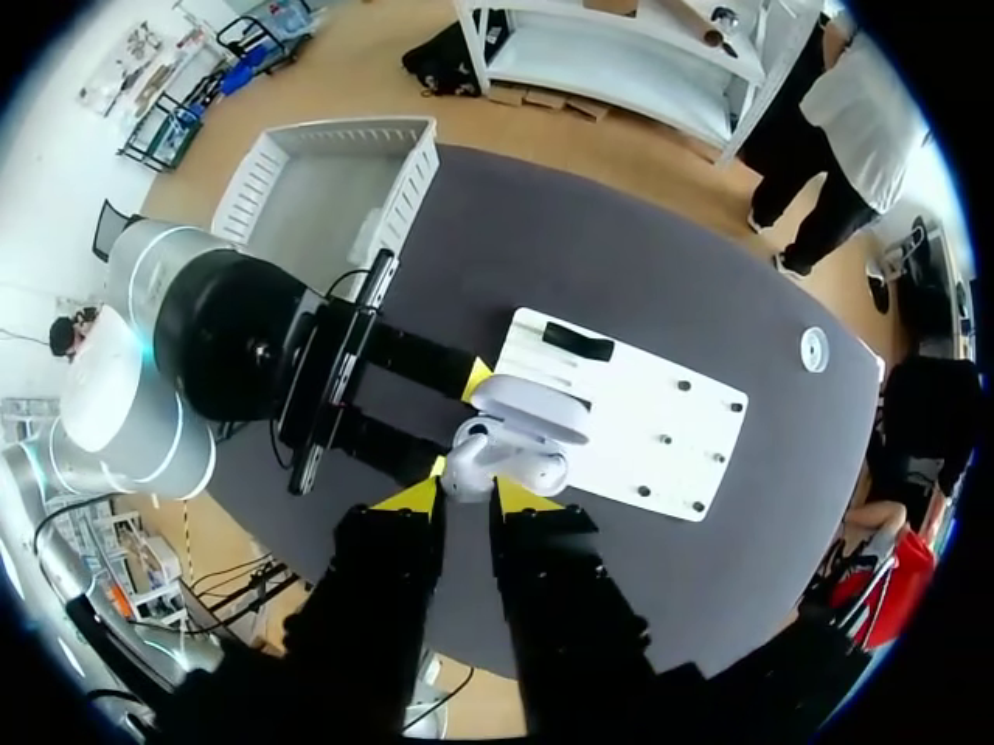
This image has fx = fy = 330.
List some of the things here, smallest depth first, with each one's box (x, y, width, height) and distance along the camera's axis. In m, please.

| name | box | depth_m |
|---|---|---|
| white pegboard plate | [495, 309, 254, 213] | 0.302 |
| white plastic basket | [211, 116, 227, 177] | 0.403 |

